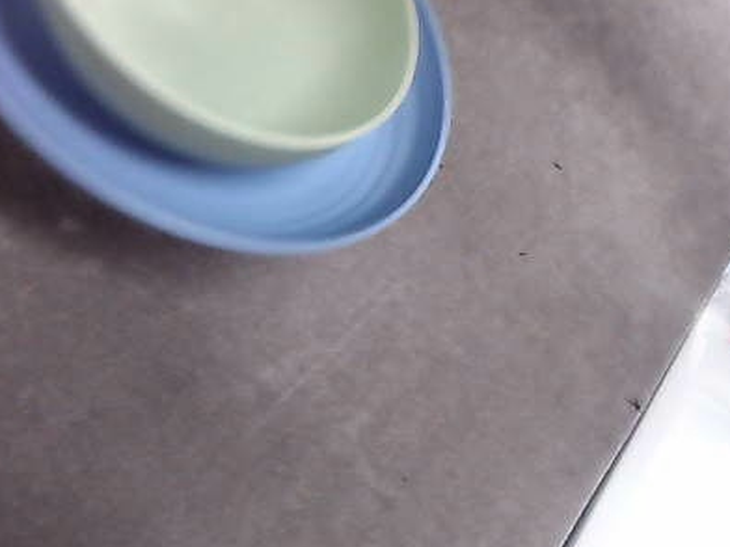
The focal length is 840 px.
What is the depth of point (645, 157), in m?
0.570
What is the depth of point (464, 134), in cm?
49.9
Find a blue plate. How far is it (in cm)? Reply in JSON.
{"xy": [317, 203], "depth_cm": 42.1}
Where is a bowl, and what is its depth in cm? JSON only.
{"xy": [246, 58], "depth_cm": 43.3}
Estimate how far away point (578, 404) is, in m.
0.451
